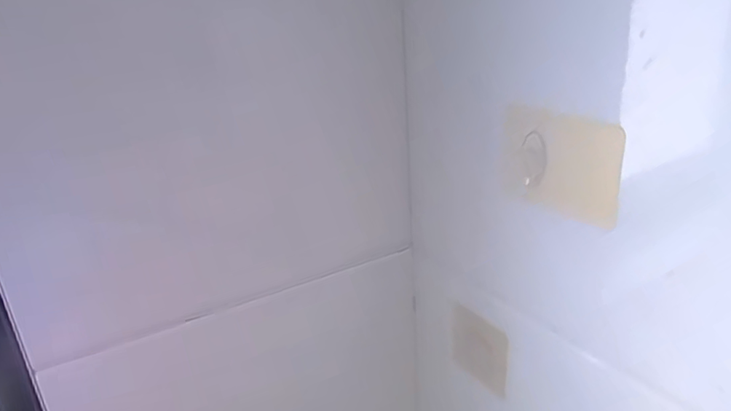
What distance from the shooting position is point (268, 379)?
0.498 meters

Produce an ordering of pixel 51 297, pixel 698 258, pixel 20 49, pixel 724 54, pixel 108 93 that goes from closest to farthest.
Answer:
pixel 20 49
pixel 108 93
pixel 51 297
pixel 724 54
pixel 698 258

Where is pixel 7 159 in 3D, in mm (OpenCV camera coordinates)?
(-373, -48, 553)

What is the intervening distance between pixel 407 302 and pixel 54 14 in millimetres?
382

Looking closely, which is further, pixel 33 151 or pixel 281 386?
pixel 33 151

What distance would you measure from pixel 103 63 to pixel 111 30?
0.044 m

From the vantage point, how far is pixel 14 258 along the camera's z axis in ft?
2.048

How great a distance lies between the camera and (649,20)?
0.853 m

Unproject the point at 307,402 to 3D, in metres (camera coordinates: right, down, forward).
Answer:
(-0.057, 0.193, 0.521)

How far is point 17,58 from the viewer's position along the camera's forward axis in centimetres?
45.5

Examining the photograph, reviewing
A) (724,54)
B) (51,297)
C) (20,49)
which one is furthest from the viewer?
(724,54)

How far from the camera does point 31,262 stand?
63.5cm

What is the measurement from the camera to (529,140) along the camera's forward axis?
13.54 inches

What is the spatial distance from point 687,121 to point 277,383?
866 millimetres

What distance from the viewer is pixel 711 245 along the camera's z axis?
102.0 centimetres

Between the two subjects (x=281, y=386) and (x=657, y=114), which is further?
(x=657, y=114)

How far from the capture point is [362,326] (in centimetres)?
50.5

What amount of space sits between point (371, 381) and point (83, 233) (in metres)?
0.389

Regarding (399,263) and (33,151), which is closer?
(399,263)

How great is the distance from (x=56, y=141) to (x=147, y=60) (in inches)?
6.24

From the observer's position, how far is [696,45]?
0.883m

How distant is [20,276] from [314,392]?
1.281 feet

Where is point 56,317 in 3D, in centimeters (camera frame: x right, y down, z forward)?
(-38.3, 13.9, 65.8)
